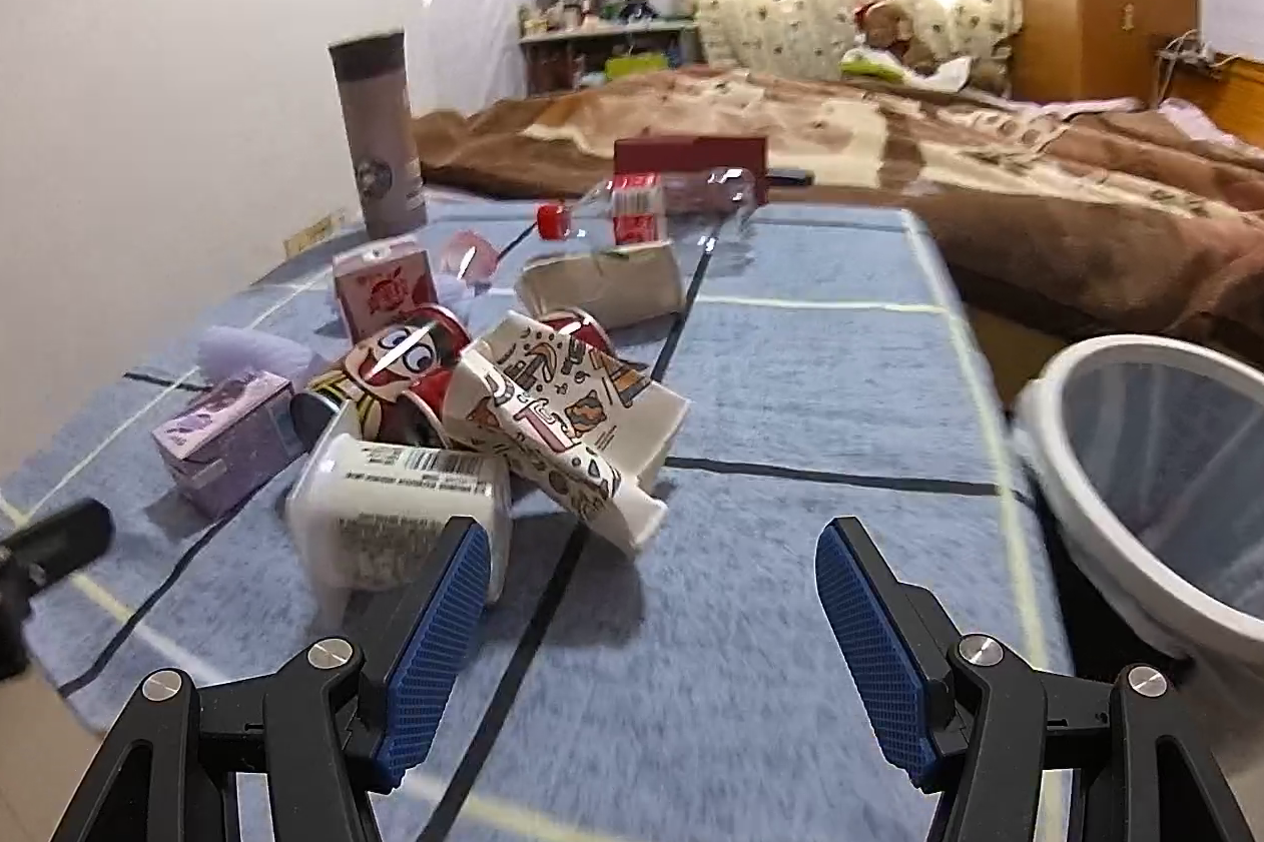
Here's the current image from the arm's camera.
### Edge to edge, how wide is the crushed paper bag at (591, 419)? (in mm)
Best guess: 78mm.

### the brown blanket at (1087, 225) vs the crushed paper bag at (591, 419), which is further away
The brown blanket, it's more distant.

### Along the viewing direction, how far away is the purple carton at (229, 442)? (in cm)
The depth is 22.9cm.

